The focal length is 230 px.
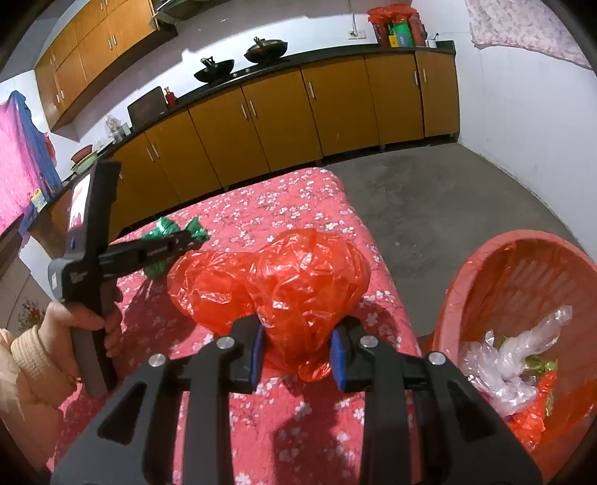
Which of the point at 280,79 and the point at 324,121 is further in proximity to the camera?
the point at 324,121

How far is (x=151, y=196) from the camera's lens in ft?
5.015

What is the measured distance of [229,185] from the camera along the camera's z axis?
5.276 feet

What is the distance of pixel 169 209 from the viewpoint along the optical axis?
1.664m

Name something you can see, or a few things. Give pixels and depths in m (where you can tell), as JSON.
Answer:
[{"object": "red plastic bag", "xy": [291, 283], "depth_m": 0.092}, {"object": "red basket", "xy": [496, 254]}, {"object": "green plastic bag", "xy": [163, 231]}]

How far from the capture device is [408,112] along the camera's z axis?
4.126 ft

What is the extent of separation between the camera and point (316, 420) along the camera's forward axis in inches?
4.19

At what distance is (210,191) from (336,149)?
0.946 meters

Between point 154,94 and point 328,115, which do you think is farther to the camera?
point 154,94

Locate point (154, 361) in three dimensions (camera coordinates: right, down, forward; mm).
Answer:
(-50, 41, 61)

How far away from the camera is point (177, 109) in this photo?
115.2 cm

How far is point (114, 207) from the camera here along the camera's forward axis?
154.0 centimetres

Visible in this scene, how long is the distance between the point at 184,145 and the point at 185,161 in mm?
117

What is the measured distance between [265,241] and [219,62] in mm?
1556

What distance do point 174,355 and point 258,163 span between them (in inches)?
57.93

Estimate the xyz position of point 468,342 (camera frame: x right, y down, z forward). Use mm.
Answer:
(215, 124, 209)

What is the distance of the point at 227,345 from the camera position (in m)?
0.075

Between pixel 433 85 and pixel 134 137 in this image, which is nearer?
pixel 433 85
